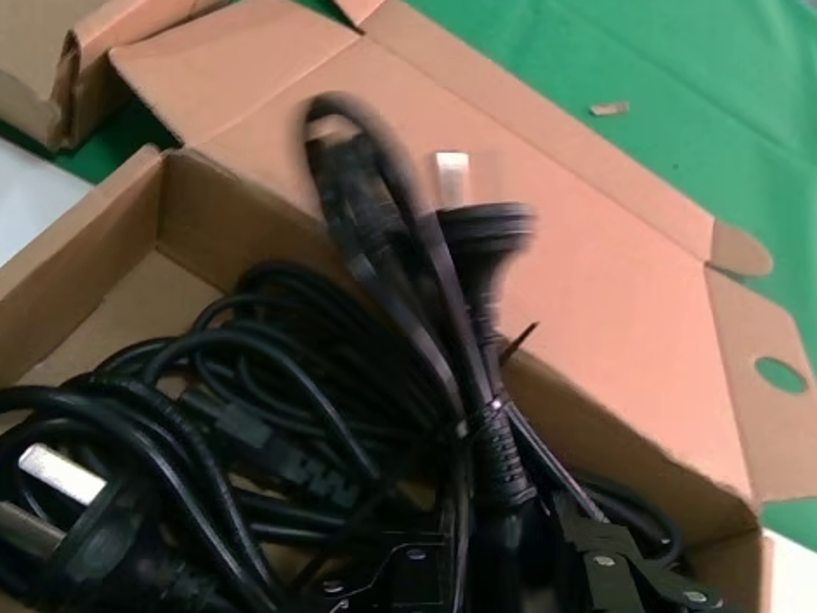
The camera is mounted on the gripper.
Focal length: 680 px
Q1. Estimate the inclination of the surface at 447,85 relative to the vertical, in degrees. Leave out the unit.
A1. 82

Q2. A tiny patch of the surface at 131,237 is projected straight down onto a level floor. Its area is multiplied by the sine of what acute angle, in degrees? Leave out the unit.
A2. 7

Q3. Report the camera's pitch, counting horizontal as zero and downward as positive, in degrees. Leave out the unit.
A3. 55

